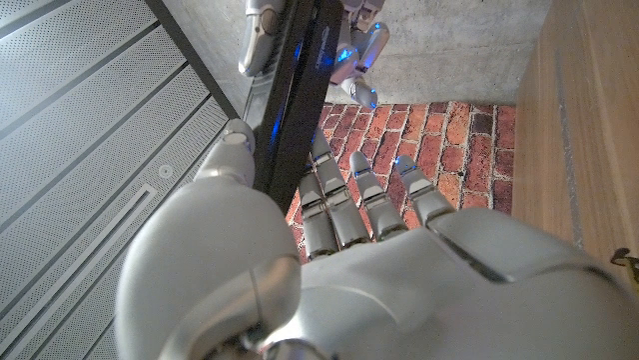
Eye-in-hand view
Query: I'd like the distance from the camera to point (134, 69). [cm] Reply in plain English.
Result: Looks like 111.1 centimeters.
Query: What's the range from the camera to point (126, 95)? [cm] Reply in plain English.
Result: Around 110.1 centimeters.
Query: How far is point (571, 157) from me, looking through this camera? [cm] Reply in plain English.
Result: 33.2 centimeters from the camera.
